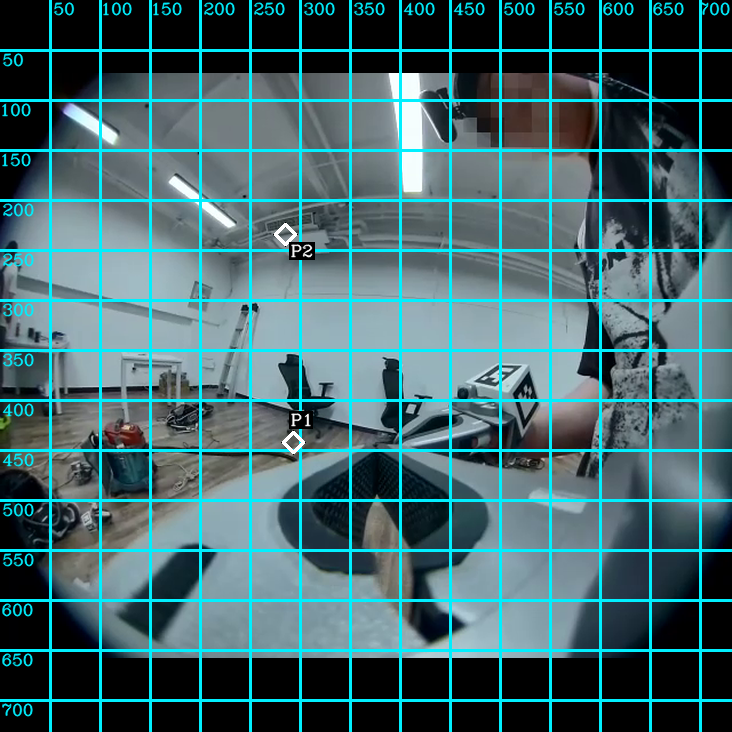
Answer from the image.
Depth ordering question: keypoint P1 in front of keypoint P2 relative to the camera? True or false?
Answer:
true
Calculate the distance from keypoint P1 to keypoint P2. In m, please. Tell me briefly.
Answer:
Around 3.05 m.
